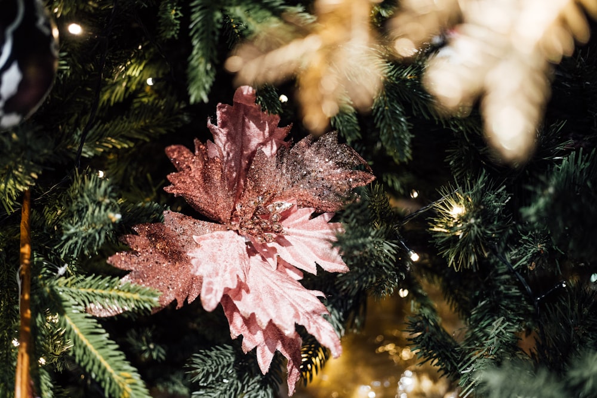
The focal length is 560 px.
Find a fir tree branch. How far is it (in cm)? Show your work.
Position in the image: (106, 293)
Endpoints: (51, 284), (157, 301)
Apparent size = sqrt((157 - 51)^2 + (301 - 284)^2) = 107 px
True size: about 7.5 cm
Depth = focal length * true size / apparent size = 560 * 7.5 / 107 = 39.3 cm
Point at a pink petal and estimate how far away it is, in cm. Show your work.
Position in the image: (165, 256)
Endpoints: (148, 286), (188, 217)
Apparent size = sqrt((188 - 148)^2 + (286 - 217)^2) = 80 px
True size: about 5.9 cm
Depth = focal length * true size / apparent size = 560 * 5.9 / 80 = 41.3 cm
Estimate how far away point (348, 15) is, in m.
0.41
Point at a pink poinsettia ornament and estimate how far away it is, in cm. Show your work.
Position in the image: (251, 230)
Endpoints: (244, 349), (254, 91)
Apparent size = sqrt((254 - 244)^2 + (349 - 91)^2) = 258 px
True size: about 19.5 cm
Depth = focal length * true size / apparent size = 560 * 19.5 / 258 = 42.3 cm
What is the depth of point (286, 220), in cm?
43.7
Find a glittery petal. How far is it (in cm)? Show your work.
Position in the image: (309, 173)
Endpoints: (247, 178), (370, 169)
Apparent size = sqrt((370 - 247)^2 + (178 - 169)^2) = 123 px
True size: about 9.5 cm
Depth = focal length * true size / apparent size = 560 * 9.5 / 123 = 43.3 cm
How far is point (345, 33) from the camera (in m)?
0.41
